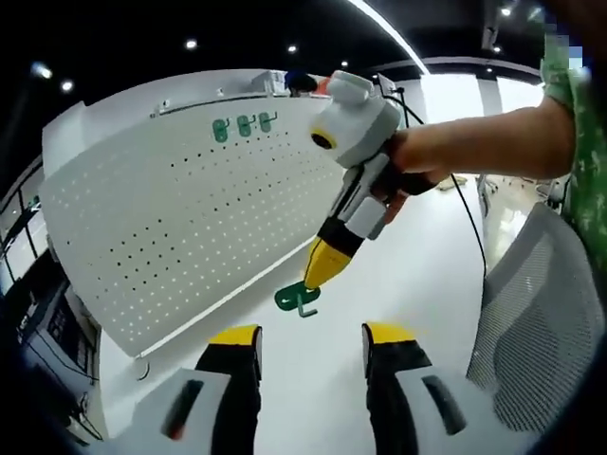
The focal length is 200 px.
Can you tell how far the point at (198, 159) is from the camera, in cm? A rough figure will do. Close to 29 centimetres.
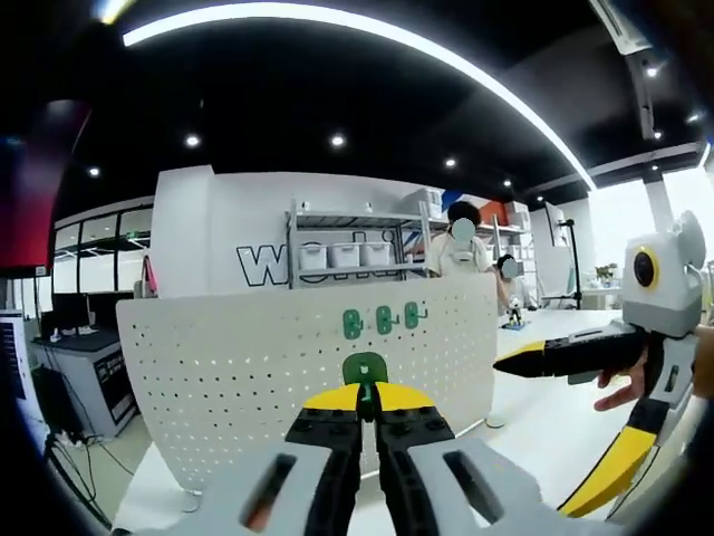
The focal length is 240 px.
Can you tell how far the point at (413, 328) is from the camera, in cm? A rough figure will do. Close to 38 centimetres.
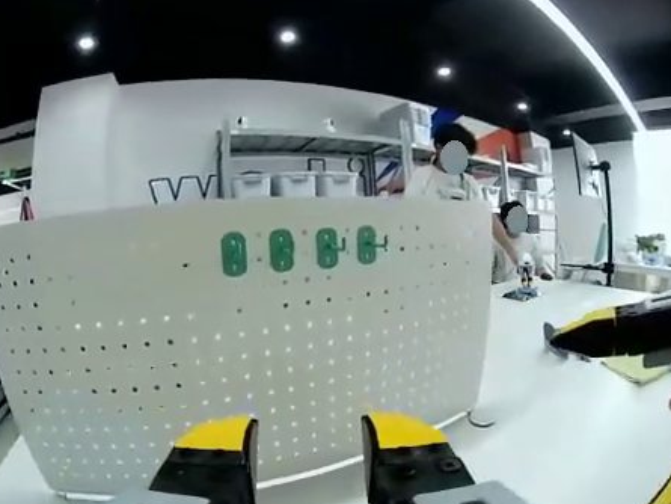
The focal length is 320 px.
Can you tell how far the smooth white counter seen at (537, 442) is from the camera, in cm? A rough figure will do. Close to 37 centimetres.
